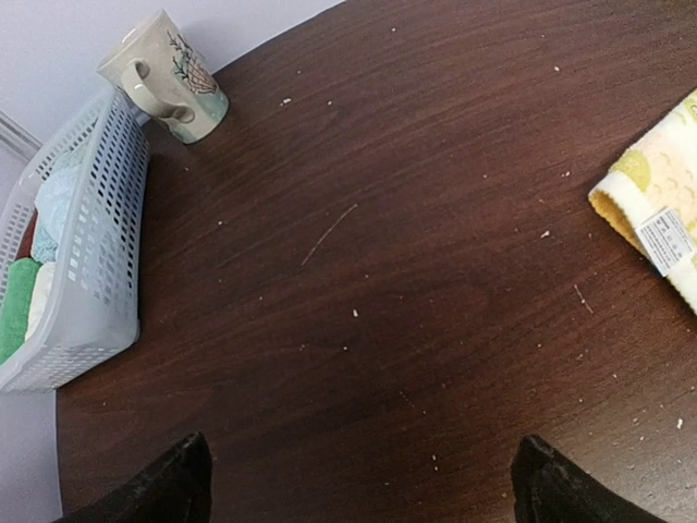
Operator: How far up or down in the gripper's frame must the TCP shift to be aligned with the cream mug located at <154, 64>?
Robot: 15.3 centimeters up
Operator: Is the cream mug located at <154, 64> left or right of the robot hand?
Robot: Left
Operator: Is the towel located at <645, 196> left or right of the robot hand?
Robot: Right
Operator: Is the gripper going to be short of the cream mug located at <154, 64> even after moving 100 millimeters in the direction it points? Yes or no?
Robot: Yes
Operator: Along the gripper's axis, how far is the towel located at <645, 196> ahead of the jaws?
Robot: Around 10.1 centimeters
